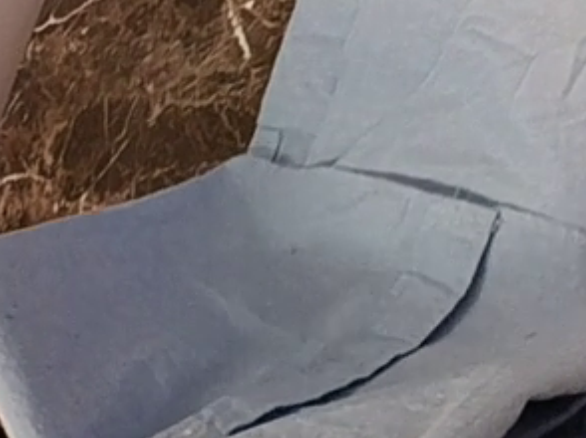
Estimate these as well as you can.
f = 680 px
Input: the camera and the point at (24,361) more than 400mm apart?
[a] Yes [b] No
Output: [b]
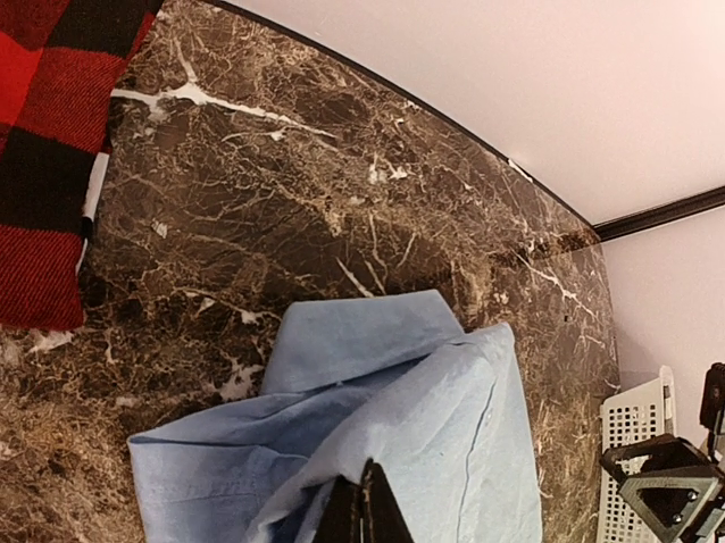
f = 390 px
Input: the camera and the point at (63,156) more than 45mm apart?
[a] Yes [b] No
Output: [a]
